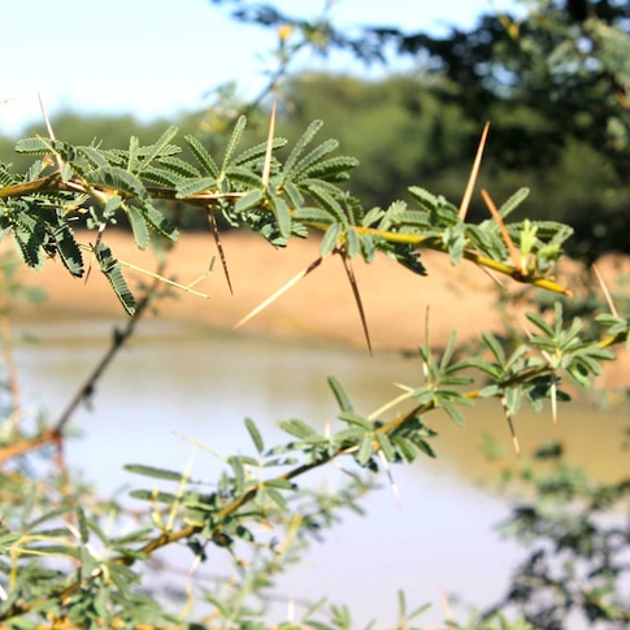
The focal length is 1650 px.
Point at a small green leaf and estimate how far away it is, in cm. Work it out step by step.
Pixel: (155, 472)
Endpoints: (124, 465), (187, 478)
Size in the image = √((187 − 124)² + (478 − 465)²) = 64 px
True size ≈ 2.0 cm
Distance = focal length × true size / size in the image = 1650 × 2.0 / 64 = 51.6 cm
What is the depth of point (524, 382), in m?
0.496
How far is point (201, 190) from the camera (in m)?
0.480
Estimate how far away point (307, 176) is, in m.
0.482
